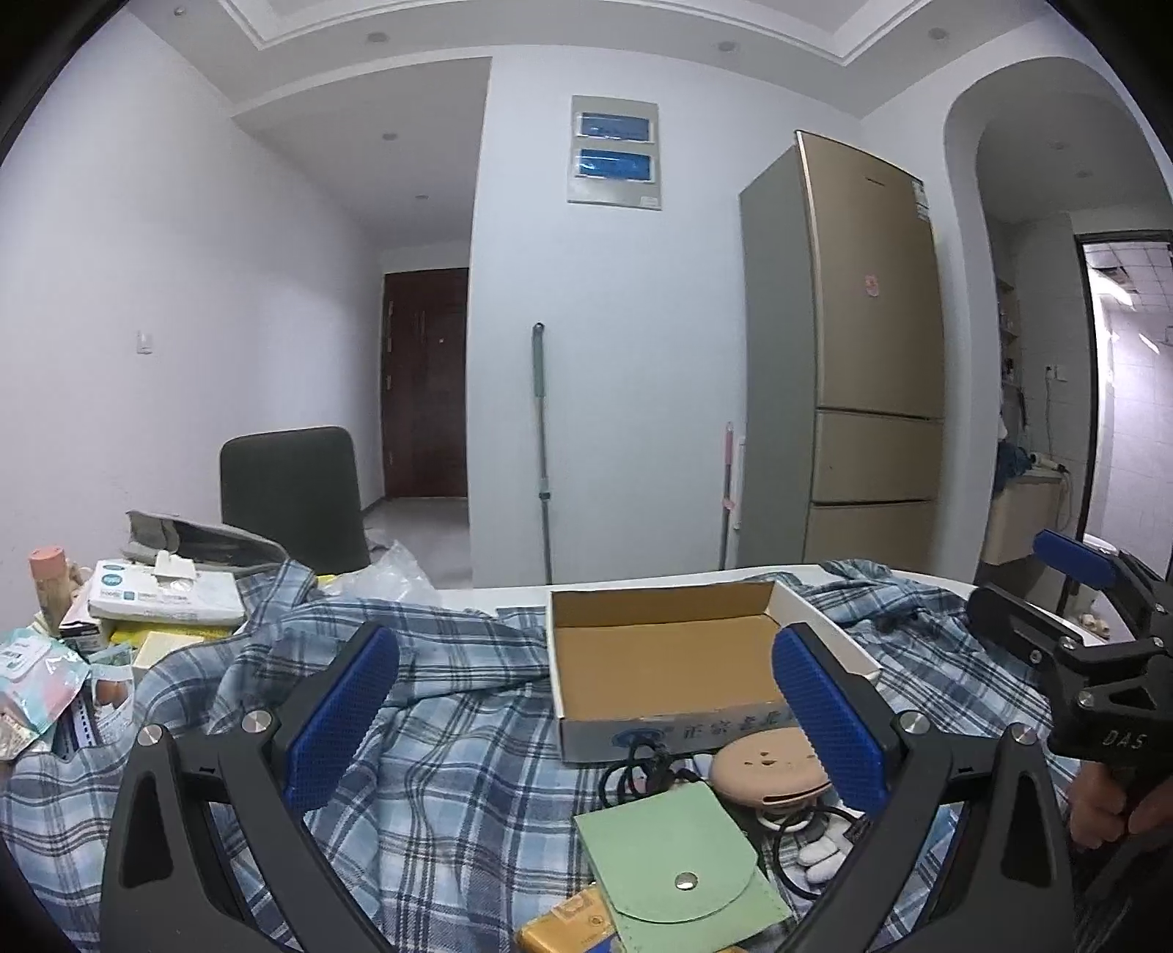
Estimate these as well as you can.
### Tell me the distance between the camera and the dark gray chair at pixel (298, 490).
866 mm

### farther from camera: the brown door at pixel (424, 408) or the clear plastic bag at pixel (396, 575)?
the brown door

